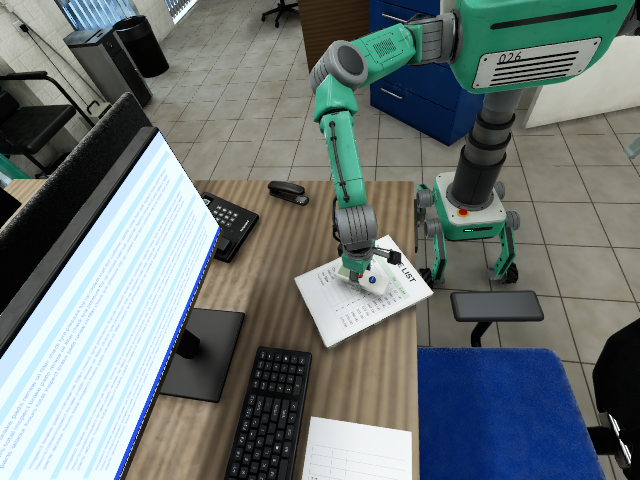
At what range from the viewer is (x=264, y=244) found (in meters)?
0.99

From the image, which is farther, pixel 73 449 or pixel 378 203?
pixel 378 203

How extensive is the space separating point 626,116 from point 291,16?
11.686 ft

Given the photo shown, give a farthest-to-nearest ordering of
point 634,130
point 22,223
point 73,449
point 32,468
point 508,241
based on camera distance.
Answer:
point 634,130, point 508,241, point 22,223, point 73,449, point 32,468

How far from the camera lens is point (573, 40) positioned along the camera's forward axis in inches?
32.29

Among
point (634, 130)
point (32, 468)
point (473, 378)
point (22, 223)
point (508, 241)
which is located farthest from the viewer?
point (634, 130)

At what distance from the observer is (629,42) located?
1.81m

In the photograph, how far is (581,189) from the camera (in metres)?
1.85

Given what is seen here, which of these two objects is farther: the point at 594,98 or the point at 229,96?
the point at 229,96

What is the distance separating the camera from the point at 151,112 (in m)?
3.04

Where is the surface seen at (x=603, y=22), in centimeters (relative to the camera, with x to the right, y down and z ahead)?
(69.6, -53.4, 78.9)

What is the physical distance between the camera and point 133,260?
1.782 feet

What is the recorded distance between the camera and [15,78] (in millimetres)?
2209

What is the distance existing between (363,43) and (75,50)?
306.7 cm

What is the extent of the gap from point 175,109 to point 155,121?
21.9cm

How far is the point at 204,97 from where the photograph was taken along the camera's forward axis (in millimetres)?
3070

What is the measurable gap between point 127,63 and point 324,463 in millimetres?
3456

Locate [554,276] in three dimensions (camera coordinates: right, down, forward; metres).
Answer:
(1.146, 0.178, 1.570)

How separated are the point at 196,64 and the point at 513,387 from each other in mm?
3991

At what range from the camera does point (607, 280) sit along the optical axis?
59.90 inches

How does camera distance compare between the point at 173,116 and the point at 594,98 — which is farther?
the point at 173,116

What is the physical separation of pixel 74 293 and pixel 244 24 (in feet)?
14.91

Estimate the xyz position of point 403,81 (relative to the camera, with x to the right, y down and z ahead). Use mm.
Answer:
(571, -1083, 2195)
